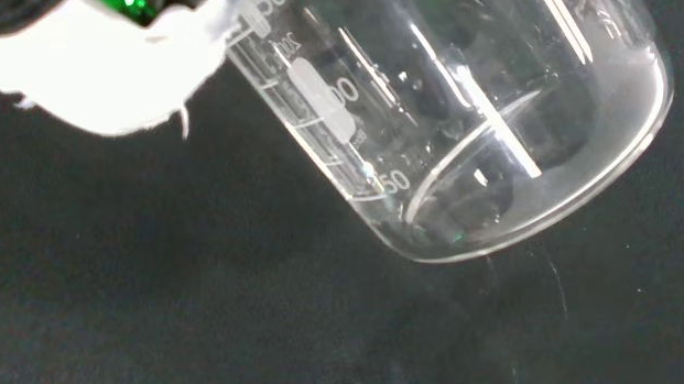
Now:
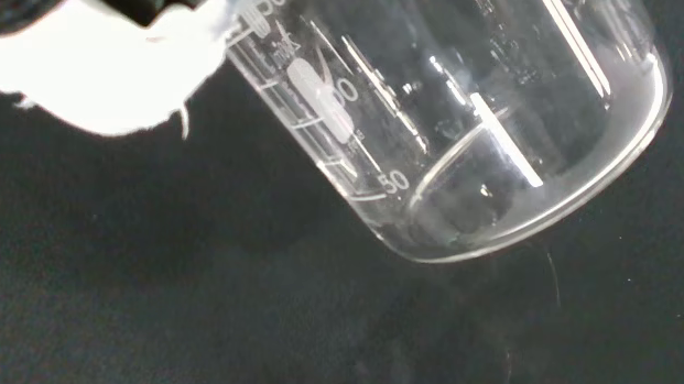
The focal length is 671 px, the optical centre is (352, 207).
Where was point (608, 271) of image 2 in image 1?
[616, 281]
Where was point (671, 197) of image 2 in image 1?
[679, 203]
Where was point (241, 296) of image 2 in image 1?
[231, 315]
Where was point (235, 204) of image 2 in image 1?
[222, 220]
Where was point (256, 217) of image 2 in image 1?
[244, 233]
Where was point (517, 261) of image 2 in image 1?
[519, 273]
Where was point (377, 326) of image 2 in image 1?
[374, 343]
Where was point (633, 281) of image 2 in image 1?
[643, 291]
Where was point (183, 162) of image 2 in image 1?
[167, 179]
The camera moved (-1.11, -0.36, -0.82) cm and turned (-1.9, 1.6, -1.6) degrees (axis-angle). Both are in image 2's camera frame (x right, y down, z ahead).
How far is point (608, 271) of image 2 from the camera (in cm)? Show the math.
Match in image 1: (616, 281)
Lens distortion: small
Corrected for the turn = (616, 281) rotated by (1.9, -1.6, 1.6) degrees = (592, 265)
Parallax in x = 592 - 608 = -16 px
Pixels from centre = 592 - 352 = 240 px
Depth = (focal length * move right - pixels from centre * move ahead) / parallax = (671 * (-1.11) - 240 * (-0.82)) / (-16) = (-744.81 - (-196.8)) / (-16) = -548.01 / (-16) = 34.3 cm
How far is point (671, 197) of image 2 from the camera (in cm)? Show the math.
Match in image 1: (679, 203)
Lens distortion: small
Corrected for the turn = (679, 203) rotated by (1.9, -1.6, 1.6) degrees = (657, 190)
Parallax in x = 657 - 671 = -14 px
Pixels from centre = 657 - 352 = 305 px
Depth = (focal length * move right - pixels from centre * move ahead) / parallax = (671 * (-1.11) - 305 * (-0.82)) / (-14) = (-744.81 - (-250.1)) / (-14) = -494.71 / (-14) = 35.3 cm
